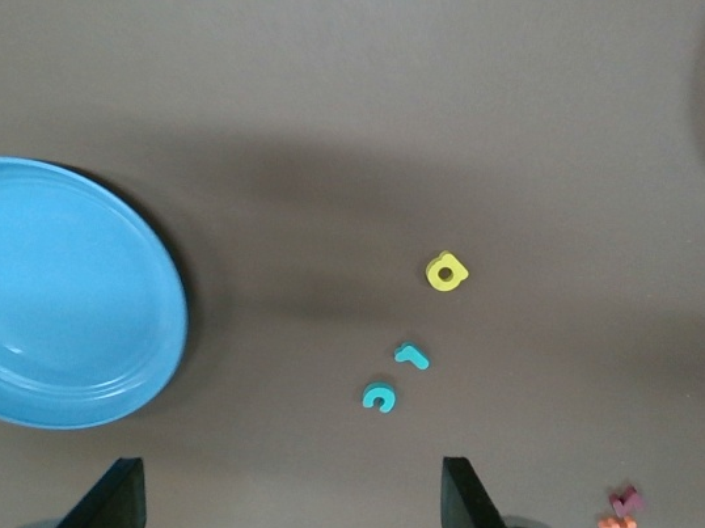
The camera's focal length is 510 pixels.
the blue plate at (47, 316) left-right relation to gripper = left
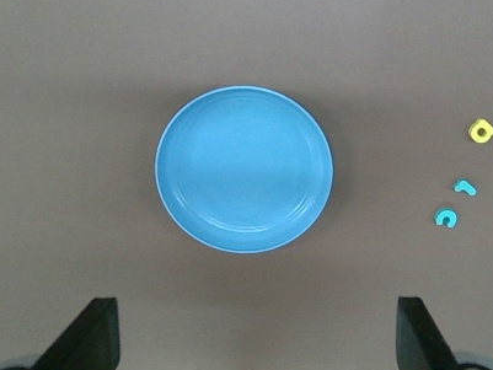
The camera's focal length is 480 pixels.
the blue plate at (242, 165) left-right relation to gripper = left
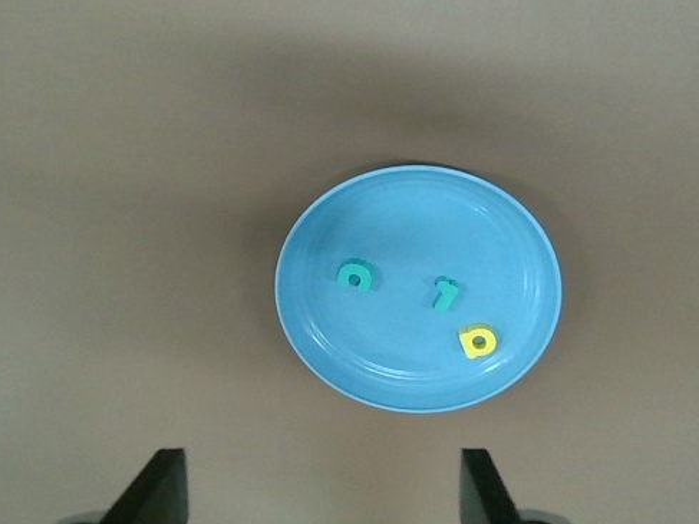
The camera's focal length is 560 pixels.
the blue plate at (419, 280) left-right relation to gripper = right
